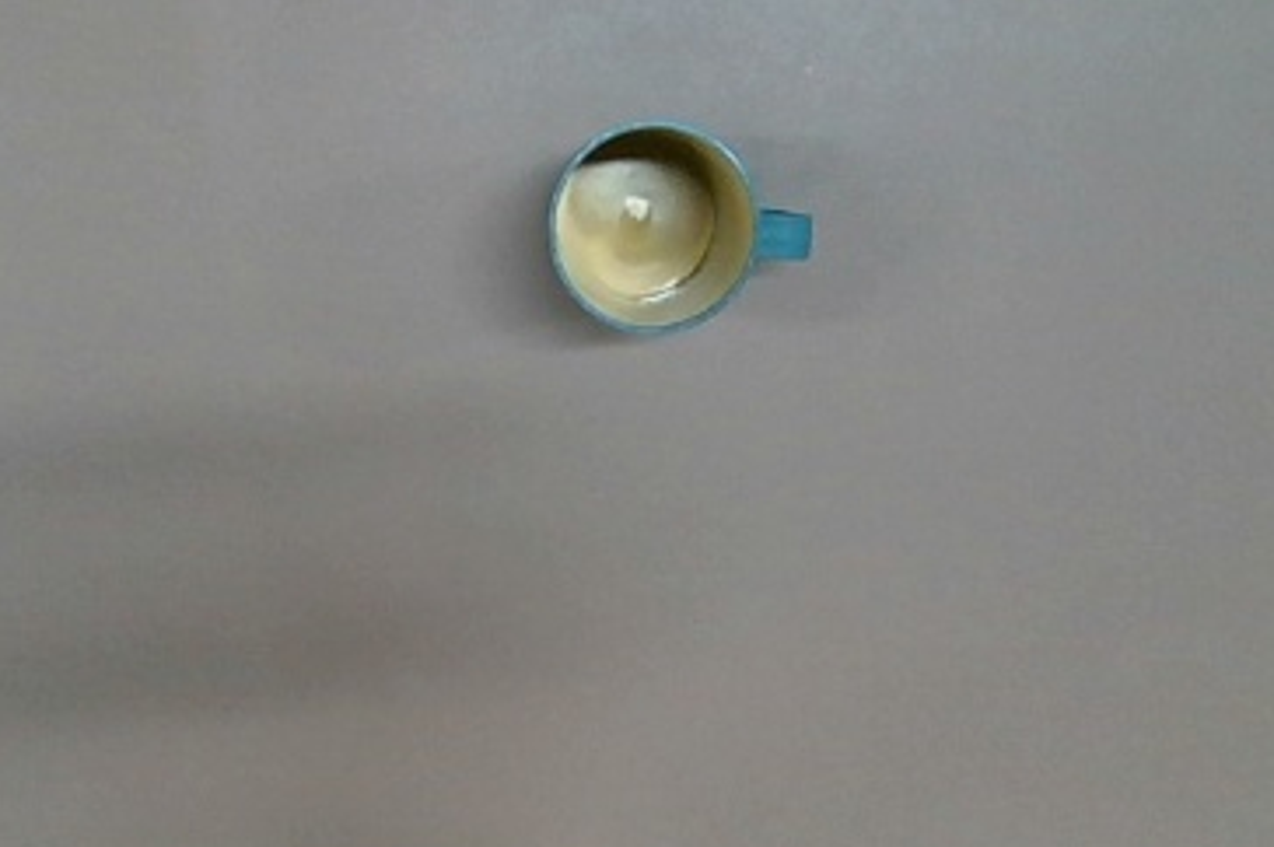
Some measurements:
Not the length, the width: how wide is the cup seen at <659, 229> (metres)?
0.092 metres
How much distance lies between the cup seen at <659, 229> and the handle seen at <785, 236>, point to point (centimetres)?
5.7 centimetres
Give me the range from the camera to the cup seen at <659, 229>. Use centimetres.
61.1 centimetres
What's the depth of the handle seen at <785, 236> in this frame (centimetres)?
59.0 centimetres
